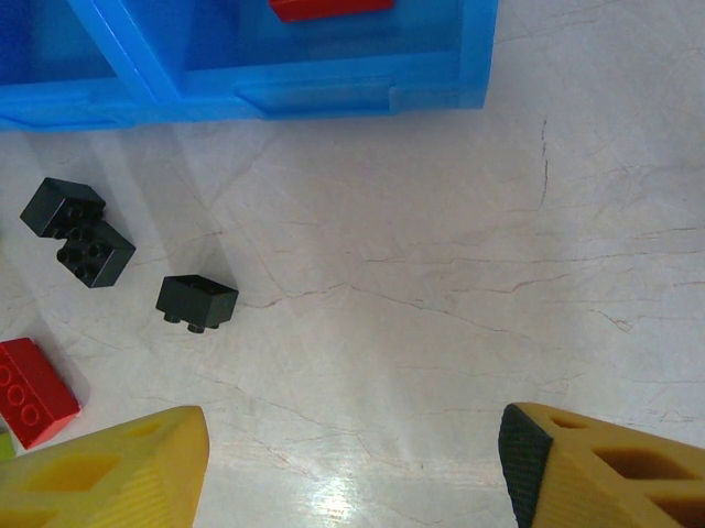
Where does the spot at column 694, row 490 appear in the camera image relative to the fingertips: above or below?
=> below
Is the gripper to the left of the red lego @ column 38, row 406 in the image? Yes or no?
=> no
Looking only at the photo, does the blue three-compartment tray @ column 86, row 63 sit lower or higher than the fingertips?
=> higher
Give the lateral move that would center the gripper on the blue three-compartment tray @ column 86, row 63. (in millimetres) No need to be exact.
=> left: 173 mm
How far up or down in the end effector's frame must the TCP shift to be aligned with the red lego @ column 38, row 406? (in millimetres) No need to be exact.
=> down: 127 mm
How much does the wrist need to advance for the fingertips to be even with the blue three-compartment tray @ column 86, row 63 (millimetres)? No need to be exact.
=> about 241 mm
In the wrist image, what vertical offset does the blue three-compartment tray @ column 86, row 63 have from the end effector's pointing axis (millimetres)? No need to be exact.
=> up: 68 mm
